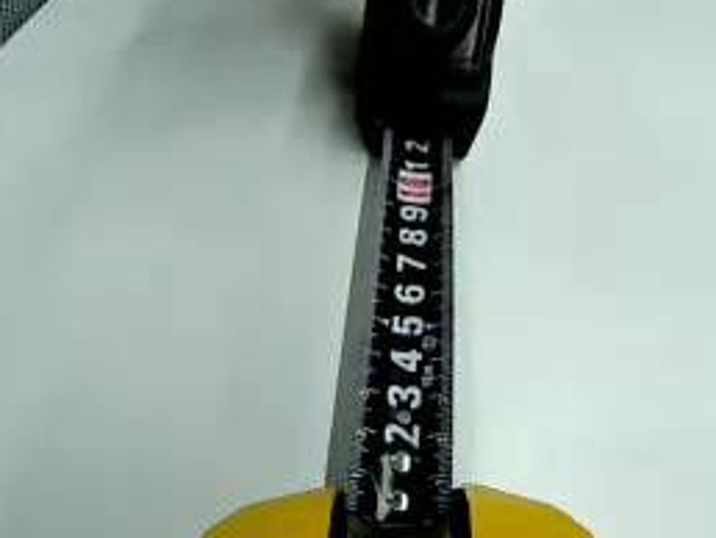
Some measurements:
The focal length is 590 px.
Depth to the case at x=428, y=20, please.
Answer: 0.165 meters
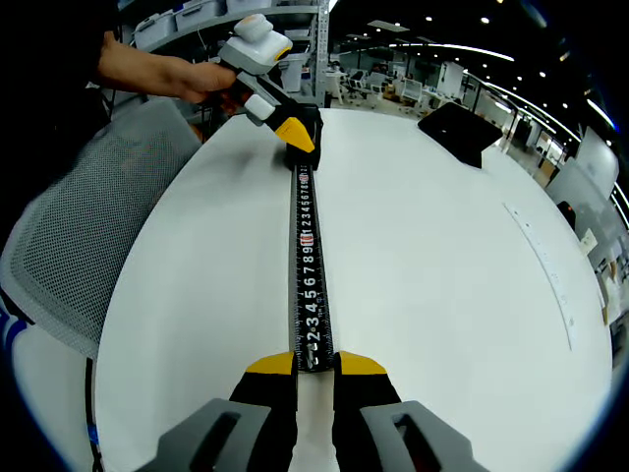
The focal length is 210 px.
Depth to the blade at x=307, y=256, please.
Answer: 0.161 meters
